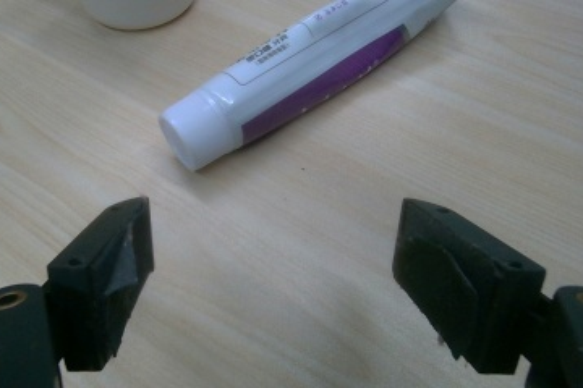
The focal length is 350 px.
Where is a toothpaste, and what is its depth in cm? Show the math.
Location: (303, 73)
Endpoints: (285, 31), (327, 98)
Size in pixels = √((327 - 285)² + (98 - 31)²) = 79 px
True size ≈ 3.5 cm
Depth = focal length · true size / size in pixels = 350 · 3.5 / 79 = 15.5 cm
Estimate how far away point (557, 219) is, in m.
0.14
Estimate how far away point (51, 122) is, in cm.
17.3
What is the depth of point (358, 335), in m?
0.12
